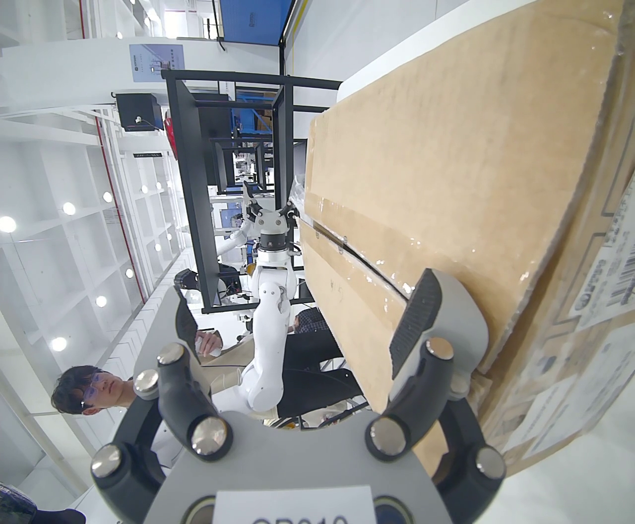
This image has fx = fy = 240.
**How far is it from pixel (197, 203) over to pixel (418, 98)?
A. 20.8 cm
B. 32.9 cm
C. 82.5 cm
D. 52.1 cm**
C

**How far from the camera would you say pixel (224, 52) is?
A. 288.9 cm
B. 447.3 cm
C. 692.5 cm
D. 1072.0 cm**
A

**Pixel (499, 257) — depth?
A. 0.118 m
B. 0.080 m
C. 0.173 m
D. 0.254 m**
B

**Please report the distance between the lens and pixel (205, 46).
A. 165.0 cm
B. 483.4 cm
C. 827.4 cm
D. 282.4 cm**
D

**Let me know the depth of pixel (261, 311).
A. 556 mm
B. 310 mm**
A

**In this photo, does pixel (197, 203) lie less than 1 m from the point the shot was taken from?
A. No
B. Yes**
B

